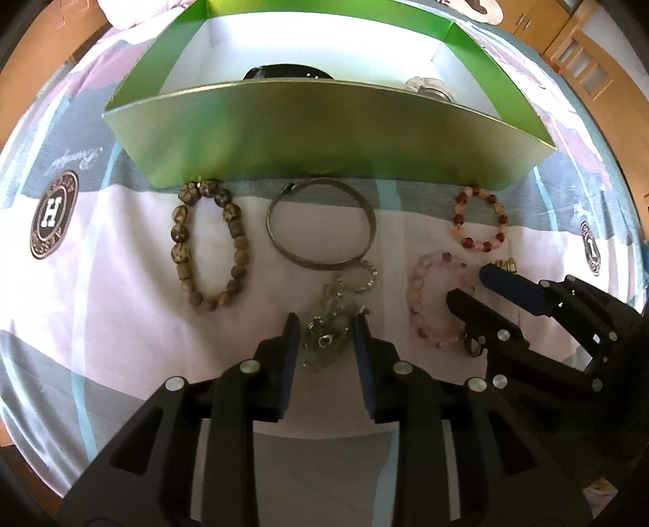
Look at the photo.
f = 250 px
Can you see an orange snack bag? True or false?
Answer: False
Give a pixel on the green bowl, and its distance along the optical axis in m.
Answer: Not in the image
